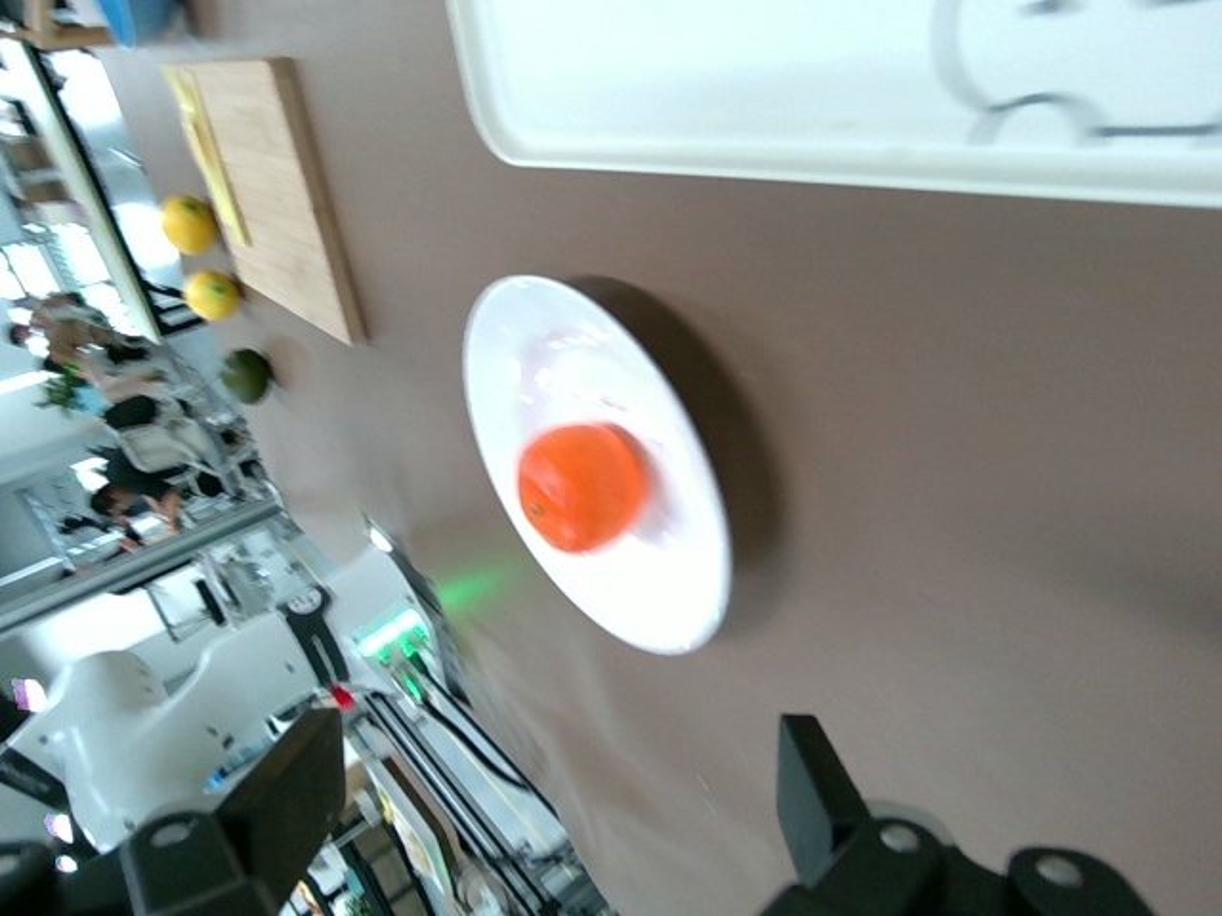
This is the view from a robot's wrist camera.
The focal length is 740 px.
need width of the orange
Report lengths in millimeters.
around 74 mm
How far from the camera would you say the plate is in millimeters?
around 437 mm
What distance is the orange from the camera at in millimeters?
around 383 mm
